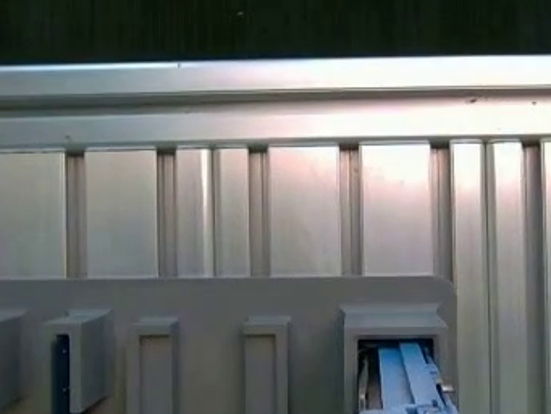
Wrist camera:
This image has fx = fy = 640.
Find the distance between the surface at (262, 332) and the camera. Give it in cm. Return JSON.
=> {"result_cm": 26.2}
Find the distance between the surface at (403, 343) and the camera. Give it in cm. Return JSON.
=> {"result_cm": 23.2}
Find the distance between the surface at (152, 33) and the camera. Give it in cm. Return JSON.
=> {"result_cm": 114.4}
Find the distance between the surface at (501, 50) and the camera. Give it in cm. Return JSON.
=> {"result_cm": 106.2}
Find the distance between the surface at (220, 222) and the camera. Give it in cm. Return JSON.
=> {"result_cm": 28.2}
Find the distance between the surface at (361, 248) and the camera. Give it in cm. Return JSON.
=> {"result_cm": 27.4}
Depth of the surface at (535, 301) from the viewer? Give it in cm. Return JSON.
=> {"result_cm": 26.5}
